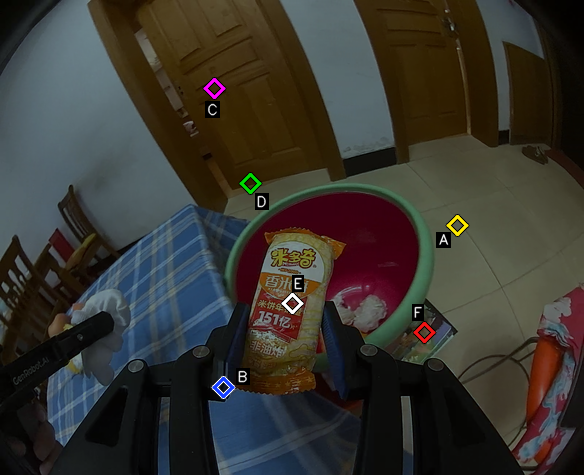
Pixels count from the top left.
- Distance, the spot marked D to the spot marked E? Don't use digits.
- one hundred sixty-eight centimetres
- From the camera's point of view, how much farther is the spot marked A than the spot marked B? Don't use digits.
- seventy-two centimetres
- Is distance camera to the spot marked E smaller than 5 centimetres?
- no
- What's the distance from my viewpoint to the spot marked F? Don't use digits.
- thirty-six centimetres
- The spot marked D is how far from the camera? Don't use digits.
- one hundred sixty-seven centimetres
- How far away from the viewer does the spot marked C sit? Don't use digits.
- one hundred fifteen centimetres
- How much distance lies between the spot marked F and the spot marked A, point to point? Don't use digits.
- seventy centimetres
